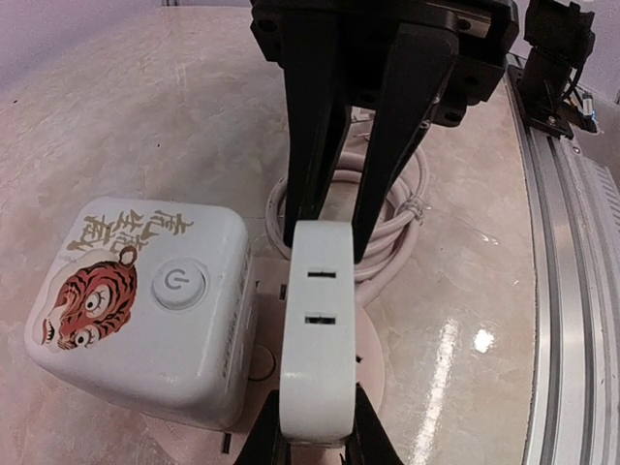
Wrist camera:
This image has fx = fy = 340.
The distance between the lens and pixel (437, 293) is 18 cm.
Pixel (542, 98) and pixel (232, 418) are 45 cm apart.
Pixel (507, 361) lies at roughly 15 cm from the camera.
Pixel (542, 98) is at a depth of 33 cm.
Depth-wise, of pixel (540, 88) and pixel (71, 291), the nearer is pixel (71, 291).
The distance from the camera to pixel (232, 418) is 10 cm.
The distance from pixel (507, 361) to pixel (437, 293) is 6 cm.
